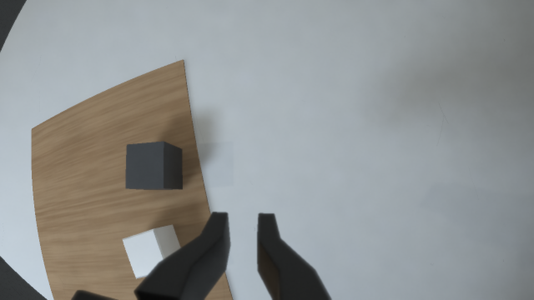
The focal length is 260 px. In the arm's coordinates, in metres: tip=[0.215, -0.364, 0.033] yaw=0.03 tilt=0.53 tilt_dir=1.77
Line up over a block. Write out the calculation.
Block: at (150, 248)
Spot straight below the gripper: (267, 212)
Error right in the picture ≈ -0.091 m
Error up in the picture ≈ -0.031 m
Picture right, in the arm's axes = (cos(yaw), sin(yaw)) = (cos(0.03), sin(0.03)) = (1.000, 0.030)
Picture up, in the arm's axes = (-sin(yaw), cos(yaw)) = (-0.030, 1.000)
Move = error right × picture right + error up × picture up = -0.091 × (1.000, 0.030) + (-0.031) × (-0.030, 1.000) = (-0.090, -0.034) m
Goal = tip + move = (0.215, -0.364) + (-0.090, -0.034) = (0.125, -0.398) m
Length of the move = √((-0.090)² + (-0.034)²) = 0.096 m
Already lined up (within 0.02 m)? 0.096 ≥ 0.02, so no
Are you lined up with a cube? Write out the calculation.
Cube: at (153, 167)
Spot straight below the gripper: (267, 212)
Error right in the picture ≈ -0.087 m
Error up in the picture ≈ 0.036 m
Picture right, in the arm's axes = (cos(yaw), sin(yaw)) = (cos(0.03), sin(0.03)) = (1.000, 0.030)
Picture up, in the arm's axes = (-sin(yaw), cos(yaw)) = (-0.030, 1.000)
Move = error right × picture right + error up × picture up = -0.087 × (1.000, 0.030) + 0.036 × (-0.030, 1.000) = (-0.088, 0.033) m
Goal = tip + move = (0.215, -0.364) + (-0.088, 0.033) = (0.127, -0.331) m
Length of the move = √((-0.088)² + 0.033²) = 0.094 m
Lined up (within 0.02 m)? 0.094 ≥ 0.02, so no
